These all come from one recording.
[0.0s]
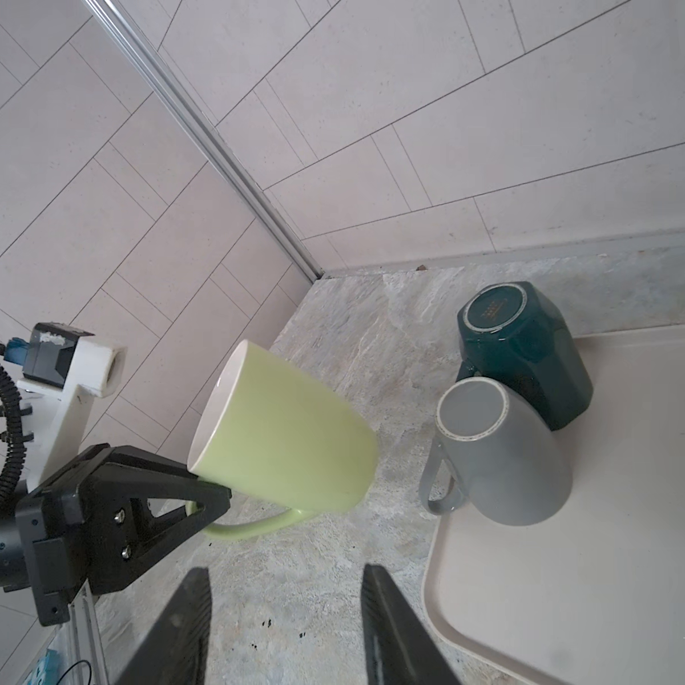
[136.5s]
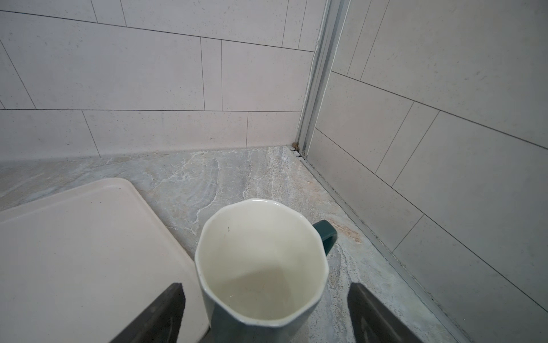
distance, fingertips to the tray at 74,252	26.4 cm
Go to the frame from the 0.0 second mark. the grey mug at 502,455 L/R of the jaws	right
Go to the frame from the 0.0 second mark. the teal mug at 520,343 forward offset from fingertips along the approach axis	20.7 cm
